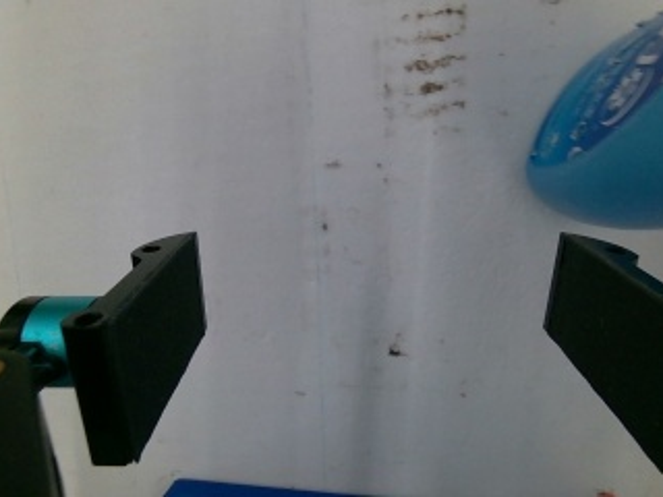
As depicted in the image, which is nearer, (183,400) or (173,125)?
(173,125)

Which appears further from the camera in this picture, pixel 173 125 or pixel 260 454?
pixel 260 454

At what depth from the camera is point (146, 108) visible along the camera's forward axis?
0.24m

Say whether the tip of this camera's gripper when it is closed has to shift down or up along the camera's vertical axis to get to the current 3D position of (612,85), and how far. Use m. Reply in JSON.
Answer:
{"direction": "up", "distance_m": 0.064}

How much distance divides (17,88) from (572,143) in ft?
0.92

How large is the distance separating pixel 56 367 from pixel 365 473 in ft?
0.71

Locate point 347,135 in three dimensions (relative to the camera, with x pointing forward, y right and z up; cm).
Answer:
(22.8, 0.8, 5.7)

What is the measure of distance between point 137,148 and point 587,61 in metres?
0.23

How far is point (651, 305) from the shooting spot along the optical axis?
75 millimetres

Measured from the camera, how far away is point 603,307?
8.7 cm

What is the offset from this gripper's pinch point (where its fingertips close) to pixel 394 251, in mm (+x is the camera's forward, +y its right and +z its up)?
(119, 22, 6)

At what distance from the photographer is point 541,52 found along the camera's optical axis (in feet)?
0.69

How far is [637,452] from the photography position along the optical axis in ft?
0.76

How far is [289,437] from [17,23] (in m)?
0.27

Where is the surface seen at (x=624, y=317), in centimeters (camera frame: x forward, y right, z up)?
(8.1, 5.4, -1.3)

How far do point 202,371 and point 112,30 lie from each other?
19.1 centimetres

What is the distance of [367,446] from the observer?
9.86 inches

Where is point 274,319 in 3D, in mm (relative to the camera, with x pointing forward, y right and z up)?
(247, -31, -39)

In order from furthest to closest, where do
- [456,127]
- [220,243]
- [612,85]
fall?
1. [220,243]
2. [456,127]
3. [612,85]

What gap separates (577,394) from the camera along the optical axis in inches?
9.10

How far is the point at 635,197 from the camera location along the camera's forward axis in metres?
0.14

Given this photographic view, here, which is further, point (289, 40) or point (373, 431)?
point (373, 431)

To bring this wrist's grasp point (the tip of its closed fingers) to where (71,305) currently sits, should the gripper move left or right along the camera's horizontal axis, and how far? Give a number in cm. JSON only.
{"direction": "left", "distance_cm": 5.7}

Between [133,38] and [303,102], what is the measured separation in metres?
0.10

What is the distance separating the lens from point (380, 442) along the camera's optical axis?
0.25 m

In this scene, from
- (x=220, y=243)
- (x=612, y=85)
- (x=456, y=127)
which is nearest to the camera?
(x=612, y=85)

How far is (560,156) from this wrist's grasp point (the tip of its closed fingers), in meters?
0.11
